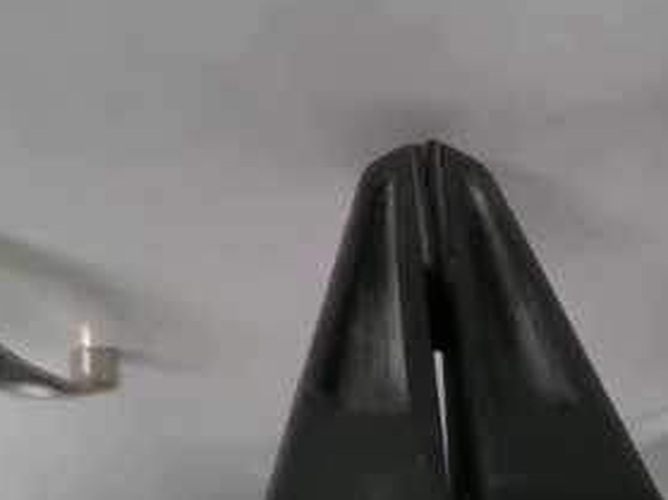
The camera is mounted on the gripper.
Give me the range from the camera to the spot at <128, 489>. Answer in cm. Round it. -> Looks like 97 cm.
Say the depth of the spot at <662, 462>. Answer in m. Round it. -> About 0.88 m from the camera.
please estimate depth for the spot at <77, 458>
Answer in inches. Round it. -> It's about 39 in away.
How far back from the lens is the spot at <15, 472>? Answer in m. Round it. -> Roughly 0.99 m.
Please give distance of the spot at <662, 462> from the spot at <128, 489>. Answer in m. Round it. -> I get 0.63 m.
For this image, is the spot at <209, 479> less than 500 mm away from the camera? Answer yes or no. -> no
